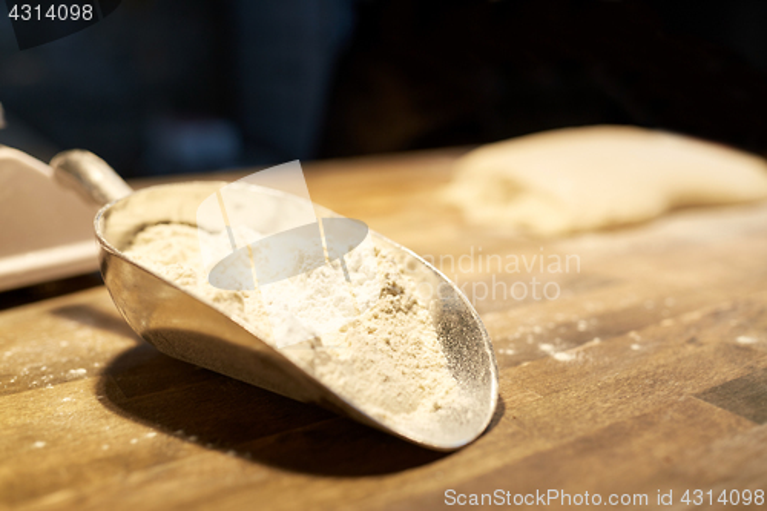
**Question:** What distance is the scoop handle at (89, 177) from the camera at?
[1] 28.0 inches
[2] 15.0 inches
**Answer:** 2

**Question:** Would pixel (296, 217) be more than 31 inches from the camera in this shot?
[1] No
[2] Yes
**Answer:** 1

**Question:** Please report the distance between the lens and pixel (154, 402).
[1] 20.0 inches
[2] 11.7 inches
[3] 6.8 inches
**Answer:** 2

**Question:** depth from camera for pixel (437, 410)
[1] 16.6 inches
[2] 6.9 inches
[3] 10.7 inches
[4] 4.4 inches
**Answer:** 3

